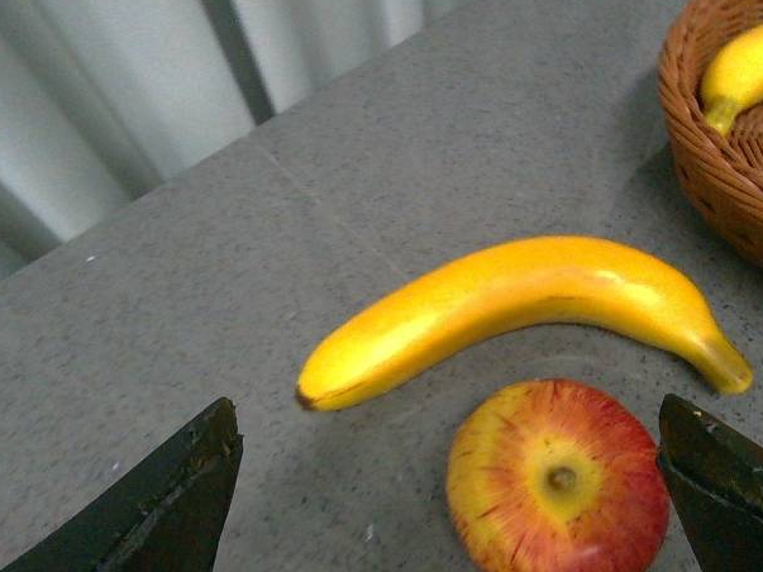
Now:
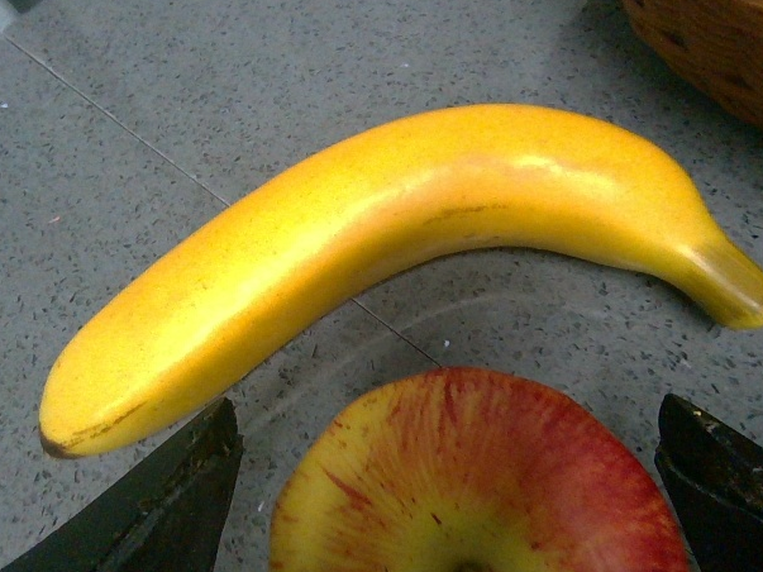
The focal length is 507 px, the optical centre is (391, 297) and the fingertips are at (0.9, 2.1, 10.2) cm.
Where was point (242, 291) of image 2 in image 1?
[428, 326]
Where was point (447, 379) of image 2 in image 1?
[554, 381]
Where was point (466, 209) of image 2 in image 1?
[562, 297]
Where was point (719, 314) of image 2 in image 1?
[715, 382]
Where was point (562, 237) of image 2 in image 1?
[619, 322]
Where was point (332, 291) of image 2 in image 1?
[474, 335]
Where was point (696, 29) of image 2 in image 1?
[720, 203]
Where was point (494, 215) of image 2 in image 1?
[579, 303]
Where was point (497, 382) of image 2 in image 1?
[580, 385]
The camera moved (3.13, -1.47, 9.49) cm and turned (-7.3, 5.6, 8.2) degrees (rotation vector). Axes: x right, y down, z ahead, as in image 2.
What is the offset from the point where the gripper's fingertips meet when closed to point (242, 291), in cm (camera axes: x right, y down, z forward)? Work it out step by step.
Match in image 1: (428, 326)
Lens distortion: small
Corrected for the turn = (428, 326) rotated by (7.3, -5.6, -8.2) degrees = (378, 259)
Shift in x = 378 − 242 = 136 px
Pixels from centre = 378 − 391 = -13 px
Depth = (focal length × move right − pixels from centre × move ahead) ÷ shift = (507 × 3.13 − (-13) × 9.49) ÷ 136 = (1586.91 − (-123.37)) ÷ 136 = 1710.28 ÷ 136 = 12.6 cm
Right of the camera = (x − centre x) × depth ÷ focal length = (242 − 391) × 12.6 ÷ 507 = -3.7 cm
Down from the camera = (y − centre y) × depth ÷ focal length = (291 − 297) × 12.6 ÷ 507 = -0.1 cm
From the fingertips = (right, down, depth) − fingertips = (-3.7, -0.1, 12.6) − (0.9, 2.1, 10.2) = (-4.6, -2.2, 2.4) cm
Between the fingers? no
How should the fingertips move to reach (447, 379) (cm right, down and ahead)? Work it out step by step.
Match in image 1: (554, 381)
Lens distortion: small
Corrected for the turn = (554, 381) rotated by (7.3, -5.6, -8.2) degrees = (505, 295)
Shift in y = 295 − 379 = -84 px
Pixels from centre = 295 − 297 = -2 px
Depth = (focal length × move down − pixels from centre × move ahead) ÷ shift = (507 × (-1.47) − (-2) × 9.49) ÷ (-84) = (-745.29 − (-18.98)) ÷ (-84) = -726.31 ÷ (-84) = 8.6 cm
Right of the camera = (x − centre x) × depth ÷ focal length = (447 − 391) × 8.6 ÷ 507 = 0.9 cm
Down from the camera = (y − centre y) × depth ÷ focal length = (379 − 297) × 8.6 ÷ 507 = 1.4 cm
From the fingertips = (right, down, depth) − fingertips = (0.9, 1.4, 8.6) − (0.9, 2.1, 10.2) = (0.0, -0.7, -1.6) cm
Between the fingers? maybe
